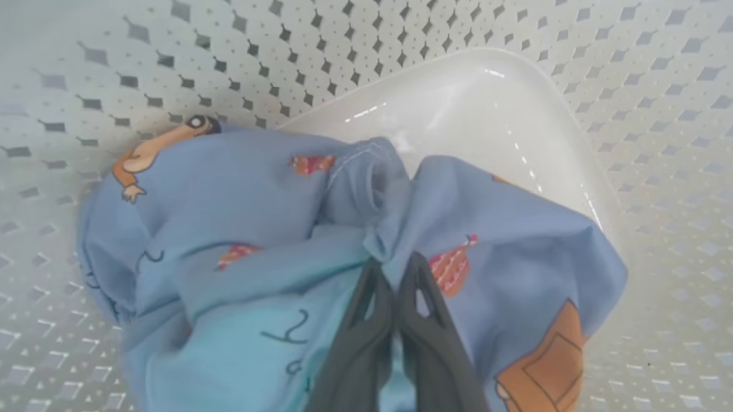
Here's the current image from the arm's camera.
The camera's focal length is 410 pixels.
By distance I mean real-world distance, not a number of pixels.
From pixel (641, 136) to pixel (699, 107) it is 3 cm.
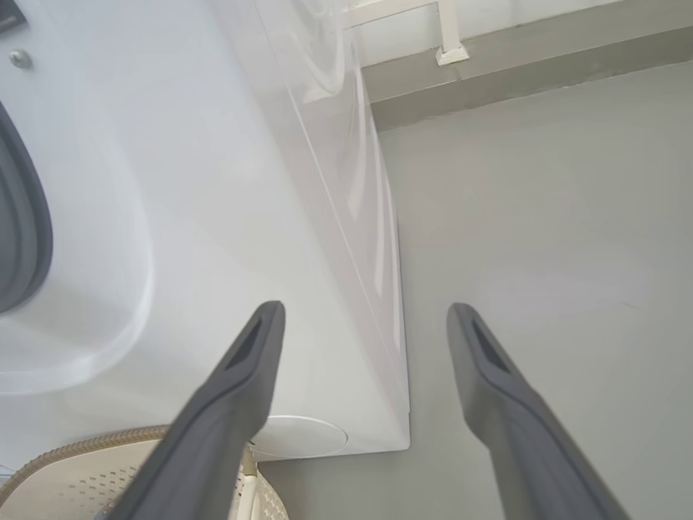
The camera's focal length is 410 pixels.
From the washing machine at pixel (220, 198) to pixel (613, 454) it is 41 cm.
